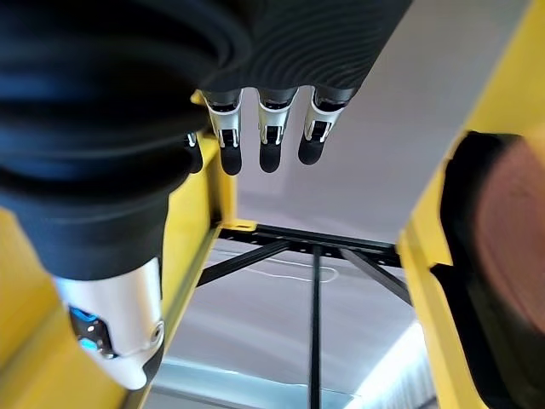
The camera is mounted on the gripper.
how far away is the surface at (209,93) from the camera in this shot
12.4 cm

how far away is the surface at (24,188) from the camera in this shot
4.9 cm

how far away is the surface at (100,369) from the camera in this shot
26.3 cm

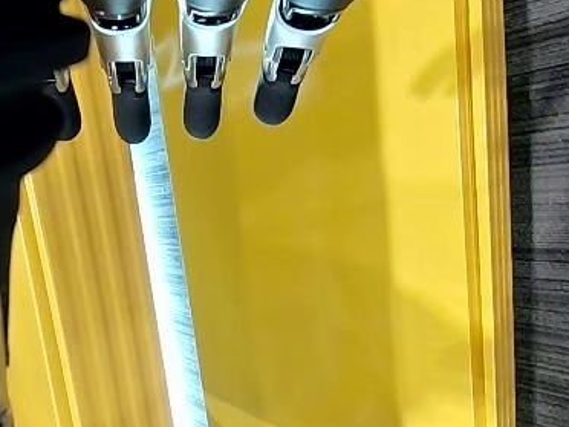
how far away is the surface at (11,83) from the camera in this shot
4.7 cm

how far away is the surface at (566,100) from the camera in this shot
43.2 cm

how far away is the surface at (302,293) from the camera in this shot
45.9 cm

